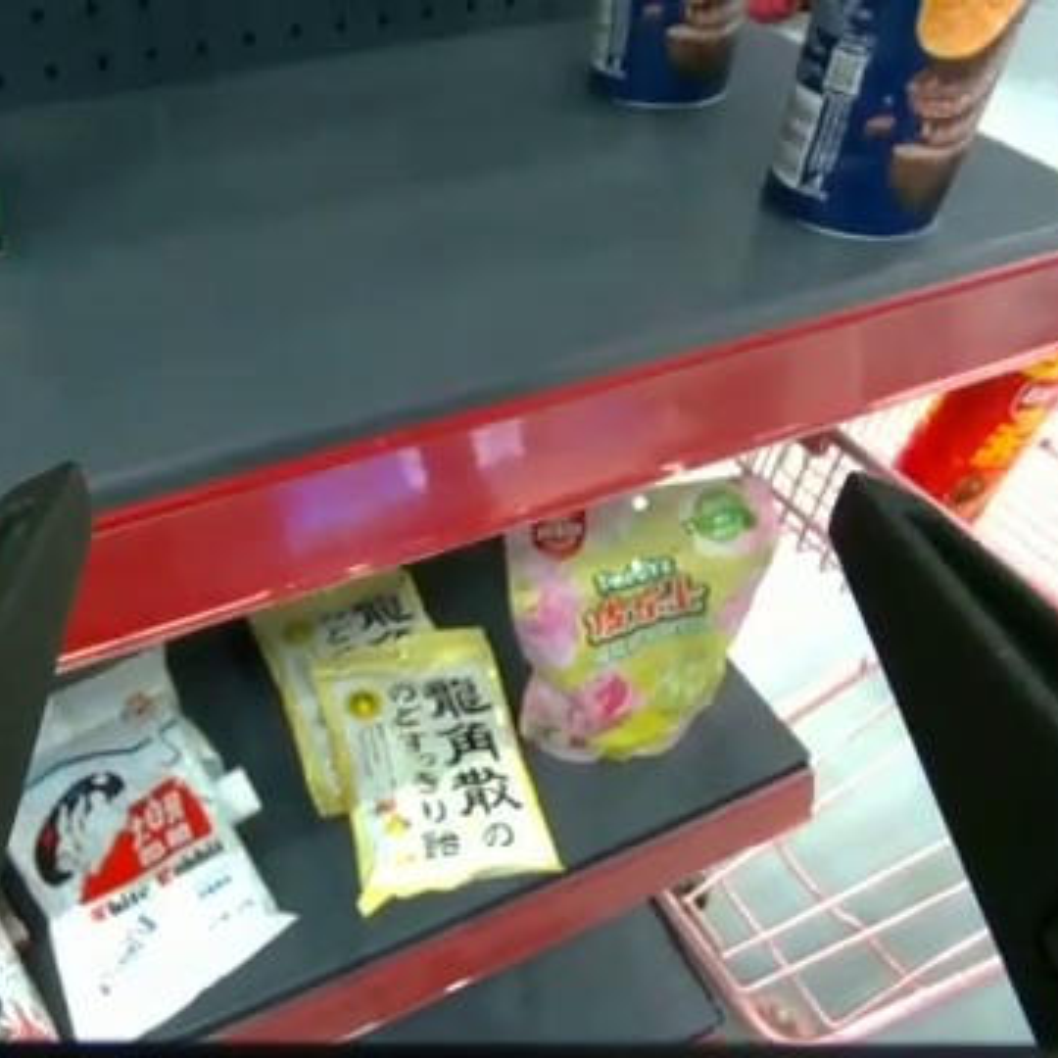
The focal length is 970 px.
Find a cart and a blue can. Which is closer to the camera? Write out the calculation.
Cart: at (797, 927), depth ~ 109.3 cm
Blue can: at (668, 60), depth ~ 43.2 cm
Comparison: 43.2 < 109.3
Answer: blue can
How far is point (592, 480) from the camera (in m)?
0.32
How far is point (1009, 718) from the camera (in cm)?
9.1
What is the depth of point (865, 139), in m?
0.34
